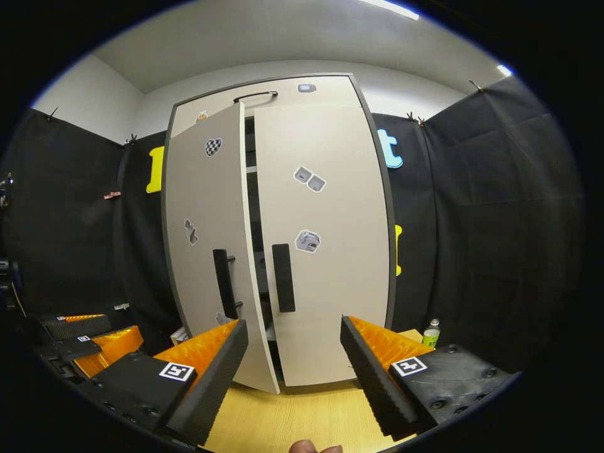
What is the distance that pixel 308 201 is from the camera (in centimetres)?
38.7

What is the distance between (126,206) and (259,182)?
1.019 meters

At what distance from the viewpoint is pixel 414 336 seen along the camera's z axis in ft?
2.392

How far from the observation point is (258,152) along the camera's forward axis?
0.387 m

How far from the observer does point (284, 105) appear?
0.401 m

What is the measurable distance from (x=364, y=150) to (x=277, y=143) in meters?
0.187

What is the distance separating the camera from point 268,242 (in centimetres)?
38.2

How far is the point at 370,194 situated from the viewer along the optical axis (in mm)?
393

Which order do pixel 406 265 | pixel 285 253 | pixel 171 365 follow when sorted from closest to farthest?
pixel 171 365 < pixel 285 253 < pixel 406 265

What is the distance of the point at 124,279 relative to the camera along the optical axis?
2.559ft

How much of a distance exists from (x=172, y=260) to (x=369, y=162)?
1.684 feet

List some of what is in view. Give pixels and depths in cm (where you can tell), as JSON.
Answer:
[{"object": "wooden floor", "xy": [286, 415]}, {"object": "shoe cabinet", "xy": [274, 226], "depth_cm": 38.4}, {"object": "small green bottle", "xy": [432, 333], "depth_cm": 53.6}]

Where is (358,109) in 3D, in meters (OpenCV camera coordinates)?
(0.143, -0.319, 0.398)

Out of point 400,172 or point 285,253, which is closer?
point 285,253

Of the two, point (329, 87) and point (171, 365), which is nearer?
point (171, 365)

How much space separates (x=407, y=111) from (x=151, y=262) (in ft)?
6.431

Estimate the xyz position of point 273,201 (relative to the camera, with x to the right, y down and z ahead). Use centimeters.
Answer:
(-5.5, -5.5, 38.5)

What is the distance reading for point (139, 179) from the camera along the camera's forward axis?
846 millimetres
